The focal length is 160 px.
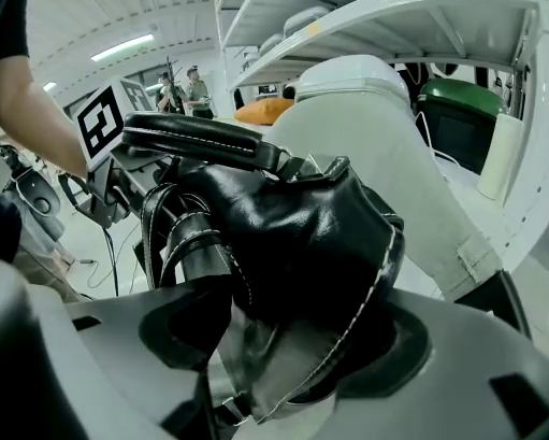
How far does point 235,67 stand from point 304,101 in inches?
62.78

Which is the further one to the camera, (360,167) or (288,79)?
(288,79)

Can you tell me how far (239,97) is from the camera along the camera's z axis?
343.0cm

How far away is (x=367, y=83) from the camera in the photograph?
246mm

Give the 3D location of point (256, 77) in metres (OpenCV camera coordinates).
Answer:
(-0.133, -0.986, 0.881)

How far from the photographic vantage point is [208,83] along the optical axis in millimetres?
3079

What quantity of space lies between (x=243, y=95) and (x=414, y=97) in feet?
12.860

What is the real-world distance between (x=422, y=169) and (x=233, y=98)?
4782mm

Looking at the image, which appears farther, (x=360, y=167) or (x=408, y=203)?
(x=360, y=167)

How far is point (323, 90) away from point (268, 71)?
0.744 m

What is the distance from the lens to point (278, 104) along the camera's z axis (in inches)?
30.47

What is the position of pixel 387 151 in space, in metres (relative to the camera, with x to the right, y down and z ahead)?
(0.189, -0.110, 0.222)

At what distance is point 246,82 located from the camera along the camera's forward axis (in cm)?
98.6

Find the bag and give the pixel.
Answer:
[295, 235]

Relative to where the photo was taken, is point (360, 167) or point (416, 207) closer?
point (416, 207)

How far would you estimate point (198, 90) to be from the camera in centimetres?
227.4

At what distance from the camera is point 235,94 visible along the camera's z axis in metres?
3.420

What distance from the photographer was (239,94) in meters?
3.395
